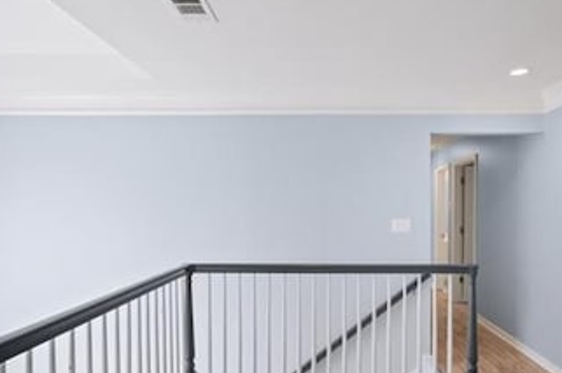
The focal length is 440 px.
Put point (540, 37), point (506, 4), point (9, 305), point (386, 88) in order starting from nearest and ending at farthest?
point (506, 4) → point (540, 37) → point (386, 88) → point (9, 305)

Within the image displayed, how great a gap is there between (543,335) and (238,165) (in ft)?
10.3

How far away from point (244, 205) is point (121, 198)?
114 cm

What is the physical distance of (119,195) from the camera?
4234 millimetres

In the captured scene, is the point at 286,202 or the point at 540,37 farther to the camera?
the point at 286,202

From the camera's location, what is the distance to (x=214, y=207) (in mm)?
4148

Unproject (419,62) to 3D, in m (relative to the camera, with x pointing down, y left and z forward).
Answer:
(-0.83, -0.95, 2.96)

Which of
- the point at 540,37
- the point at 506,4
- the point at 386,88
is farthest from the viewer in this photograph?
the point at 386,88

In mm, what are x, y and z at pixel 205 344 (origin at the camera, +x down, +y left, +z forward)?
(1448, 665, 4009)

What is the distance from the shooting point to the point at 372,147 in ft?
13.2

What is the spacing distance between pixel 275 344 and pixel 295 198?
4.41 ft

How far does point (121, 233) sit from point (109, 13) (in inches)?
93.4

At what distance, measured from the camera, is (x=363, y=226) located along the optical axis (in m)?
4.00

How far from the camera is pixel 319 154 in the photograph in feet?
13.4

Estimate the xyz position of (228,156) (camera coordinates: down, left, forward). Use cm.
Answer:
(-26, 46, 416)

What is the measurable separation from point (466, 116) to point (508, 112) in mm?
367

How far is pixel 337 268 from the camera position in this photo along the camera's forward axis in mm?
2736

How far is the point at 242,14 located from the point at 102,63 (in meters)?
1.89

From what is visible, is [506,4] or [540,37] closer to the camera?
[506,4]

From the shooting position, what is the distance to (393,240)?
3.96 m

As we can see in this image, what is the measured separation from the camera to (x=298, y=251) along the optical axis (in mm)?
4073

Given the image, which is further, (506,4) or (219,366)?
(219,366)

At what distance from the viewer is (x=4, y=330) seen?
4277mm
